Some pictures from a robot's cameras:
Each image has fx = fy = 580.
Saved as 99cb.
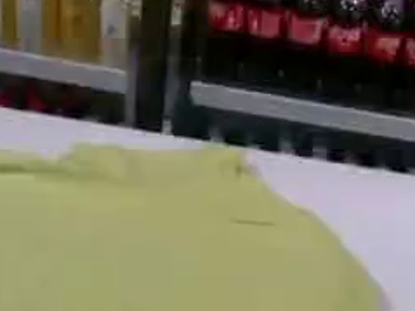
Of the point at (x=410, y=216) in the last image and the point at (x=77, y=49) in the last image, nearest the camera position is the point at (x=410, y=216) in the last image.
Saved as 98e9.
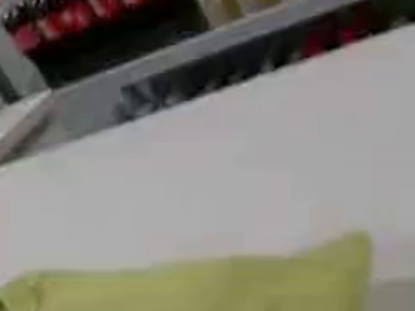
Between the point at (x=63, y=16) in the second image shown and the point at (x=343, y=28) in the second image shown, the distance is 563 millimetres.
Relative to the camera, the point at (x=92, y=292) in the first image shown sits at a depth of 327 millimetres.
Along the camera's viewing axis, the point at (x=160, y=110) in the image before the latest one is 1009 millimetres out.
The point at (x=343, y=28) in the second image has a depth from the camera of 1152 millimetres.
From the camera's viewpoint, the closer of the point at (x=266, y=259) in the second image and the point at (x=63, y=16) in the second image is the point at (x=266, y=259) in the second image.
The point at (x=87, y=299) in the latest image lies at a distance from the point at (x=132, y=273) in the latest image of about 31 millimetres.
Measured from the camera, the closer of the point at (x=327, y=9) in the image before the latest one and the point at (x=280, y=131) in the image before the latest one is the point at (x=327, y=9) in the image before the latest one.
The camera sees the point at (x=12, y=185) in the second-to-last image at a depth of 442 millimetres.
